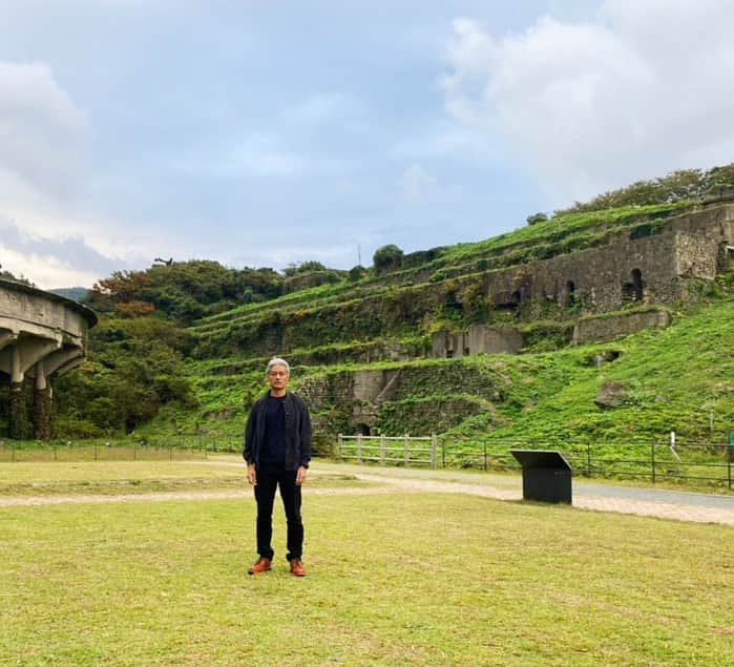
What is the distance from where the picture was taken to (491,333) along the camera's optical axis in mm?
37875

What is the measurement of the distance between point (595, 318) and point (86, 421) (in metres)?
27.3

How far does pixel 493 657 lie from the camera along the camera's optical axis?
4.32 metres

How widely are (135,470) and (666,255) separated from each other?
24.5m

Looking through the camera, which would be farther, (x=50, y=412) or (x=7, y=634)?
(x=50, y=412)

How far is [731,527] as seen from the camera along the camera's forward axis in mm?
10172

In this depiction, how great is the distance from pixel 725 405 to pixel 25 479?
16939 mm

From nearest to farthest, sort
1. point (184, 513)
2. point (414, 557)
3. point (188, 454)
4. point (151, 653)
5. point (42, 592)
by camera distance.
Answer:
point (151, 653)
point (42, 592)
point (414, 557)
point (184, 513)
point (188, 454)

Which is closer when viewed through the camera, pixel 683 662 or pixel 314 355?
pixel 683 662

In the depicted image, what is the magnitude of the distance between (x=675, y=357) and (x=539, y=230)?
2965cm

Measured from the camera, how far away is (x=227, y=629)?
15.6 ft

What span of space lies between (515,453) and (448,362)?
19.2 meters

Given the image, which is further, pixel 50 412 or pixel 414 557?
pixel 50 412

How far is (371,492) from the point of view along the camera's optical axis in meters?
15.2

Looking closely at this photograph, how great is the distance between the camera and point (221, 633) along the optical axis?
4.66m

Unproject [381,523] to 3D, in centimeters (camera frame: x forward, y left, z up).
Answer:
(1007, -18, -234)

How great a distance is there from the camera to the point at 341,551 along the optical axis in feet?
25.2

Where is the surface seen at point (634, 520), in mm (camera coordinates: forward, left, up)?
(10695, -3496, -2441)

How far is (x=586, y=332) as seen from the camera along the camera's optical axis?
3488cm

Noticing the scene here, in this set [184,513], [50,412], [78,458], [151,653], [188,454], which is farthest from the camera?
[50,412]

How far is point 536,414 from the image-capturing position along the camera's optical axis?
26344 mm

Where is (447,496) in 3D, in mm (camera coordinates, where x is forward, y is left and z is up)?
(14281, -1410, -2838)

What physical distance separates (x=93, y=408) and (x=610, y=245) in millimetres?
29041
